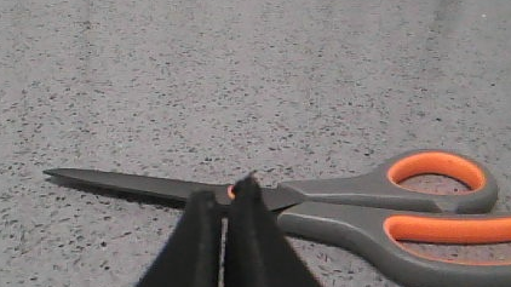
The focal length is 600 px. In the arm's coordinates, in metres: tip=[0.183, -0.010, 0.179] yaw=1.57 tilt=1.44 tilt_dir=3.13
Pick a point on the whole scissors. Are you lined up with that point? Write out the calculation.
Whole scissors: pixel (346, 204)
Going straight down, the gripper lands: below the picture
Gap right in the picture: about 0.055 m
Gap up in the picture: about 0.097 m
Picture right, in the arm's axes = (cos(yaw), sin(yaw)) = (cos(1.57), sin(1.57)) = (0.001, 1.000)
Picture up, in the arm's axes = (-sin(yaw), cos(yaw)) = (-1.000, 0.001)
Move = gap right * picture right + gap up * picture up = 0.055 * (0.001, 1.000) + 0.097 * (-1.000, 0.001) = (-0.097, 0.055) m
Goal = tip + move = (0.183, -0.010) + (-0.097, 0.055) = (0.086, 0.045) m
Distance to move = sqrt((-0.097)^2 + 0.055^2) = 0.112 m
Lined up (within 0.02 m)? 0.112 >= 0.02, so no
